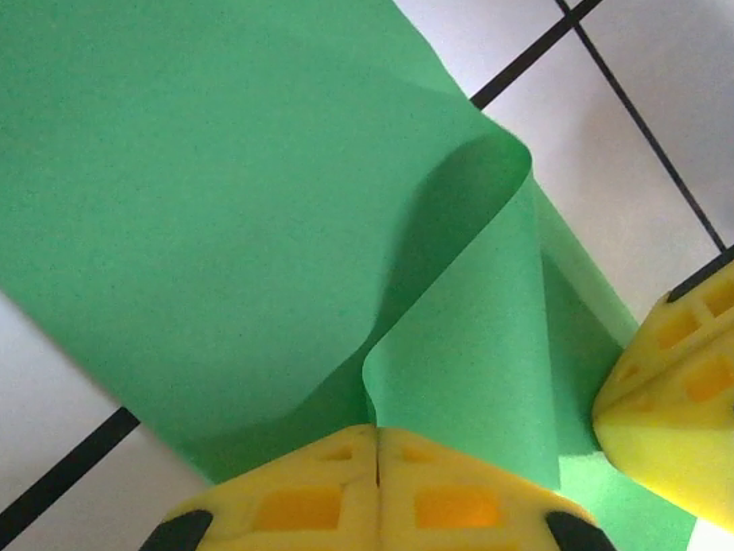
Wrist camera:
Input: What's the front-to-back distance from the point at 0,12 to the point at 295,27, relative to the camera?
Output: ~2.4 cm.
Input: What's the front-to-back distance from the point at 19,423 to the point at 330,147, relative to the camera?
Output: ~3.0 cm.
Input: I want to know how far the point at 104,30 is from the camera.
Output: ~9.0 cm.
